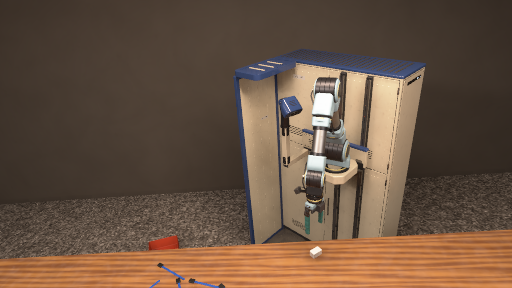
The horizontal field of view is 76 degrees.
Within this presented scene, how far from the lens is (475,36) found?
2.597 m

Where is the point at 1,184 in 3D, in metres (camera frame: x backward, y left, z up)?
(-3.230, 2.512, -0.400)

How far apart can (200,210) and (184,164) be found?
1.529ft

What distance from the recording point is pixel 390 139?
1.582 metres

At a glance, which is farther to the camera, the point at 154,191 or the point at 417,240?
the point at 154,191

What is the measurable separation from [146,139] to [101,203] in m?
0.844

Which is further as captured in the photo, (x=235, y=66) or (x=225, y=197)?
(x=225, y=197)

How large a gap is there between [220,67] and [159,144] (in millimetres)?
936

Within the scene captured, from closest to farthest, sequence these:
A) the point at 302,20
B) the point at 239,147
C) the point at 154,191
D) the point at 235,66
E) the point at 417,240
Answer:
the point at 417,240 < the point at 302,20 < the point at 235,66 < the point at 239,147 < the point at 154,191

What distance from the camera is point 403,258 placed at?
4.754 ft

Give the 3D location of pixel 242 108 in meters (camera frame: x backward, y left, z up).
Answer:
(-1.825, 0.075, 0.198)

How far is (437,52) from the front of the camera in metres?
2.654

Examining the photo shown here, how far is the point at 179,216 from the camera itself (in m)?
2.966

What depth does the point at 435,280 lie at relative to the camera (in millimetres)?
1339

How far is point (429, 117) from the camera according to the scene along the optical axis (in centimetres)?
292.0

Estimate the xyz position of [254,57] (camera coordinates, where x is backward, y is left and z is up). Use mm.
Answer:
(-2664, 12, 704)

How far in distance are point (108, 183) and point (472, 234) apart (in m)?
2.998

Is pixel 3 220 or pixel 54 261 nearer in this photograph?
pixel 54 261

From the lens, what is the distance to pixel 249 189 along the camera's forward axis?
2.070 meters

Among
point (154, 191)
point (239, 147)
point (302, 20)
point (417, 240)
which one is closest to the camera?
point (417, 240)

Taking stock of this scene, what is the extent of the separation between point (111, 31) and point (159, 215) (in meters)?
1.616

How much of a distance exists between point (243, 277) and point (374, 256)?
23.37 inches

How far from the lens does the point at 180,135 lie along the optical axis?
2990 mm
